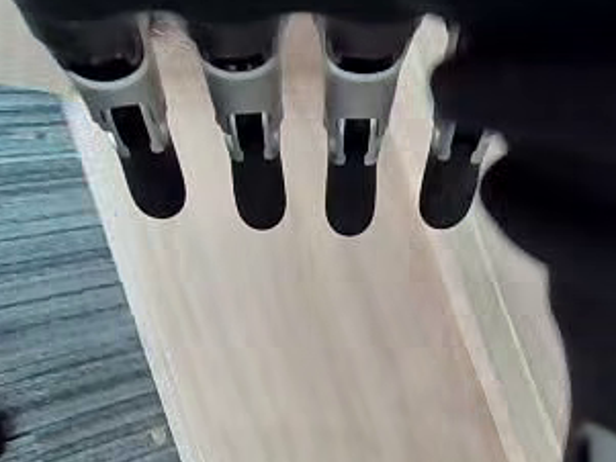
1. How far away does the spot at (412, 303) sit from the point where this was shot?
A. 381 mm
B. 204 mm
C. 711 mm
C.
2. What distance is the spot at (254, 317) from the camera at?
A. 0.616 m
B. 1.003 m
A.
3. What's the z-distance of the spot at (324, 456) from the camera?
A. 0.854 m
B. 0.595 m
B.
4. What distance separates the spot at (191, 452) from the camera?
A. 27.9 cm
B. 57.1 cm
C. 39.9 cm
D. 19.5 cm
B.
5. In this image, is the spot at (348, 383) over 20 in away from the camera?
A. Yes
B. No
A.
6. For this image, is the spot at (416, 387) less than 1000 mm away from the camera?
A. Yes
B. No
A.
